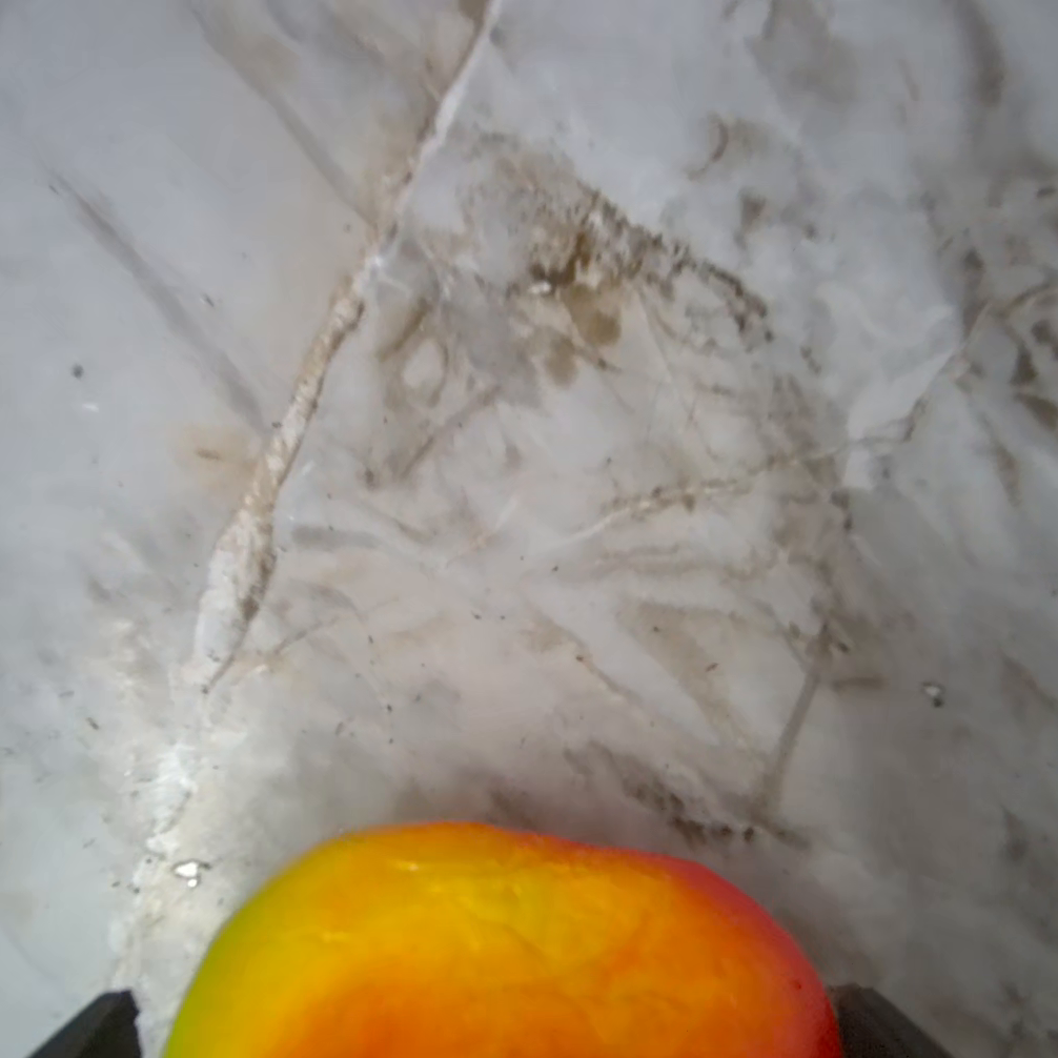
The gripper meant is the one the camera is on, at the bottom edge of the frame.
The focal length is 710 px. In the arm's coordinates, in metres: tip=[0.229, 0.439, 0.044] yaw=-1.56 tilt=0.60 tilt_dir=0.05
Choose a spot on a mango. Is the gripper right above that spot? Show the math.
Mango: pixel (500, 1049)
Going straight down, the gripper lands at: (481, 1024)
Offset right in the image ≈ 0.002 m
Offset up in the image ≈ 0.005 m (as if seen from straight overhead; perspective puts the point's pixel below the landing spot)
Image right, in the arm's axes = (cos(yaw), sin(yaw)) = (cos(-1.56), sin(-1.56)) = (0.011, -1.000)
Image up, in the arm's axes = (-sin(yaw), cos(yaw)) = (1.000, 0.011)
Move = offset right · image right + offset up · image up = 0.002 · (0.011, -1.000) + 0.005 · (1.000, 0.011) = (0.005, -0.002) m
Goal = tip + move = (0.229, 0.439) + (0.005, -0.002) = (0.234, 0.437) m
Distance to move = √(0.005² + (-0.002)²) = 0.005 m
Lined up (within 0.02 m)? 0.005 < 0.02, so yes
